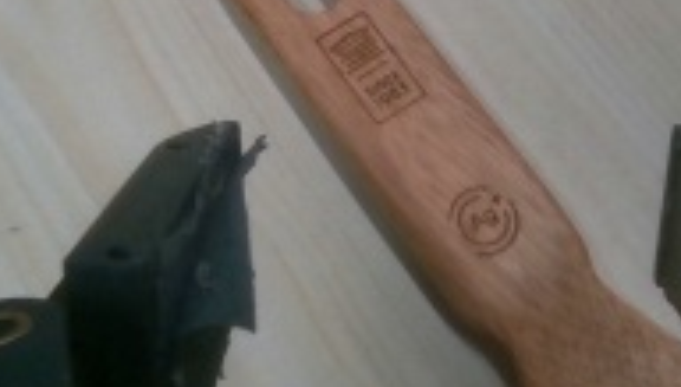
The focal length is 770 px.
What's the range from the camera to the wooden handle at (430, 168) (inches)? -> Around 5.4 inches
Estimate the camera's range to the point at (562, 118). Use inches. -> Around 5.7 inches
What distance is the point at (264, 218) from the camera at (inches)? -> Around 5.6 inches
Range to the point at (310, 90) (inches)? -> Around 5.6 inches
